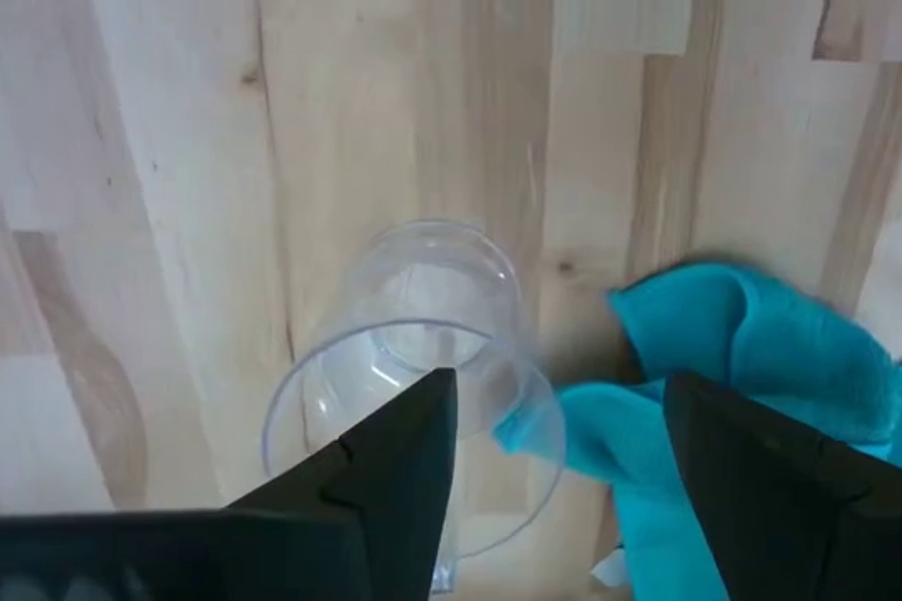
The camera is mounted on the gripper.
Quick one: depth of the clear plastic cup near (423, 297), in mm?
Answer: About 194 mm
